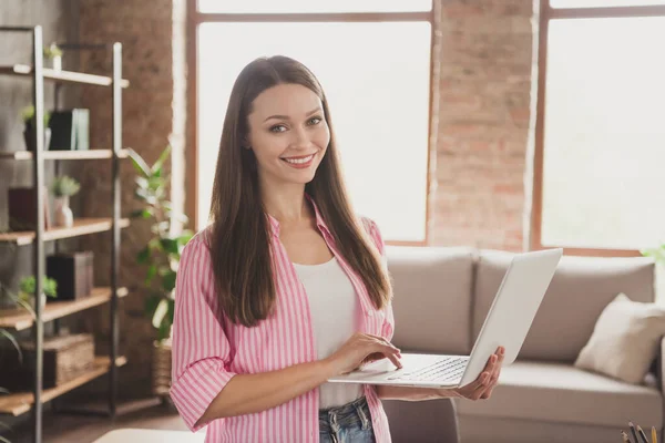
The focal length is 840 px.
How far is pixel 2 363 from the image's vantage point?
13.2 ft

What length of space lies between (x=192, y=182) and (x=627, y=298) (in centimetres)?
267

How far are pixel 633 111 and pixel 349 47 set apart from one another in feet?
5.58

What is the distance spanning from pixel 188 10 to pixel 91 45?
95 cm

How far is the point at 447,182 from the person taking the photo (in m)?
4.84

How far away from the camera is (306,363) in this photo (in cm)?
142

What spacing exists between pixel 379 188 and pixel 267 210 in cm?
356

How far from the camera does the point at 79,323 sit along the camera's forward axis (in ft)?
16.9

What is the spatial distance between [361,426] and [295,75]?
0.65m

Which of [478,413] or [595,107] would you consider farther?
[595,107]

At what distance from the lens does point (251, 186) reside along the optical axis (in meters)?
1.57

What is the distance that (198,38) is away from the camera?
5.25m

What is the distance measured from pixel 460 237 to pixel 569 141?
0.86 metres

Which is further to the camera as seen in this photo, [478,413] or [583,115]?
[583,115]

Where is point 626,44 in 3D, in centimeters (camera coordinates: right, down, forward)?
(168, -101, 480)

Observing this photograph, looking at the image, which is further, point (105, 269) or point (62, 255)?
point (105, 269)

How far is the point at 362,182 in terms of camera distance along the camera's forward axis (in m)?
5.15

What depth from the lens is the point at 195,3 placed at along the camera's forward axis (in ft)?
17.1

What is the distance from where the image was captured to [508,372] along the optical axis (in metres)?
3.94

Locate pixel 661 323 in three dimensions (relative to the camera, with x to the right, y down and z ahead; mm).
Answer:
(1496, 467, 3830)

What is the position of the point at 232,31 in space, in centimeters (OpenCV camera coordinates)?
(-62, -118, 523)
